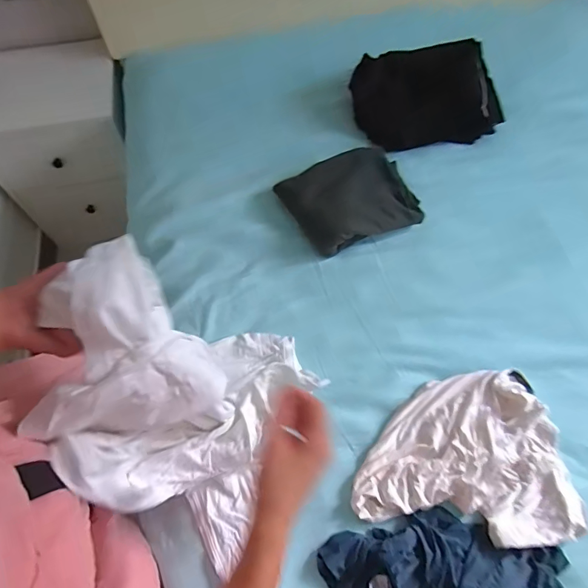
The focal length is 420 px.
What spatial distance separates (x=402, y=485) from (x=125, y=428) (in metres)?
0.43

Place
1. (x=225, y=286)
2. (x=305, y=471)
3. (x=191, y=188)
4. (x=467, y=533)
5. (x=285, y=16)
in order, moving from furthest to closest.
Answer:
1. (x=285, y=16)
2. (x=191, y=188)
3. (x=225, y=286)
4. (x=467, y=533)
5. (x=305, y=471)

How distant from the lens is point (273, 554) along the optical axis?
33.0 centimetres

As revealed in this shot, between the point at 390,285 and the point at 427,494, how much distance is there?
37.7 cm

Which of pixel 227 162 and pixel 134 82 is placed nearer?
pixel 227 162

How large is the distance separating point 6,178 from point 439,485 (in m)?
1.26

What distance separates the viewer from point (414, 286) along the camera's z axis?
0.83 metres

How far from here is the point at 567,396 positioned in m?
0.71

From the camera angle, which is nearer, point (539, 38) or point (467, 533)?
point (467, 533)

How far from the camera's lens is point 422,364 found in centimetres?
74.3

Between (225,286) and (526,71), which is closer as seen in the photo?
(225,286)

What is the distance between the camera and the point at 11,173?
3.635ft

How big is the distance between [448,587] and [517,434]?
25.4 cm

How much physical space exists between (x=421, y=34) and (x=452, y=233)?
59.0 cm

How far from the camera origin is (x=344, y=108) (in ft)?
3.43

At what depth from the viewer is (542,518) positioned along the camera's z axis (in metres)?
0.61

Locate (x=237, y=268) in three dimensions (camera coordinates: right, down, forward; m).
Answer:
(-0.113, -0.050, 0.827)

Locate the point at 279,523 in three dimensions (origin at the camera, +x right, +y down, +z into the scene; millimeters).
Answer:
(-12, 192, 348)

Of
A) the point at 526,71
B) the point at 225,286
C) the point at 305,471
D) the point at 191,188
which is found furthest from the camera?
the point at 526,71

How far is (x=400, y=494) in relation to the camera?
632mm

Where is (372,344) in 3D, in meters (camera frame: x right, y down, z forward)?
(0.145, 0.094, 0.768)

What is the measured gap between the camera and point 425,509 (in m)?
0.62

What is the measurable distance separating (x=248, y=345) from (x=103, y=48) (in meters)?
1.03
